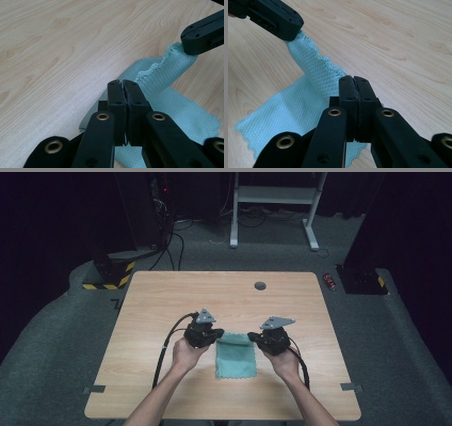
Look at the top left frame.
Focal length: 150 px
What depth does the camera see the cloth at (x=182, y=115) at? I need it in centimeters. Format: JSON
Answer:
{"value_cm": 20}
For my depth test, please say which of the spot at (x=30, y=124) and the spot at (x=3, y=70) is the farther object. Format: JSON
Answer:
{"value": "spot at (x=3, y=70)"}
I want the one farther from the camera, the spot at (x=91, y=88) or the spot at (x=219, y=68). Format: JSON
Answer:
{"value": "spot at (x=219, y=68)"}
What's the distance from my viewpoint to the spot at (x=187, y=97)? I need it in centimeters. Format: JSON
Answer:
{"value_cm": 22}
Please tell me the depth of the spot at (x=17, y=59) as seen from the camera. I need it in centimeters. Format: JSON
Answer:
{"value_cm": 23}
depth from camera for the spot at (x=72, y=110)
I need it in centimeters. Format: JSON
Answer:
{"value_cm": 19}
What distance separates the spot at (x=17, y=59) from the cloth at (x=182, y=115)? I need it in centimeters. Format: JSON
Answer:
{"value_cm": 25}
